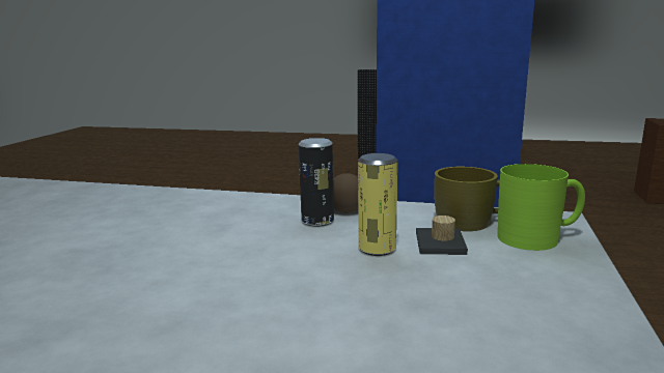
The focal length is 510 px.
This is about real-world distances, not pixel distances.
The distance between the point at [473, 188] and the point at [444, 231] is 8.6 centimeters.
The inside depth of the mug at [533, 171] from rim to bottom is 9.8 centimeters.
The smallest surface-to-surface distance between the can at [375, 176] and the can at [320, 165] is 9.0 centimeters.
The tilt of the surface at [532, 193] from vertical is 1 deg.
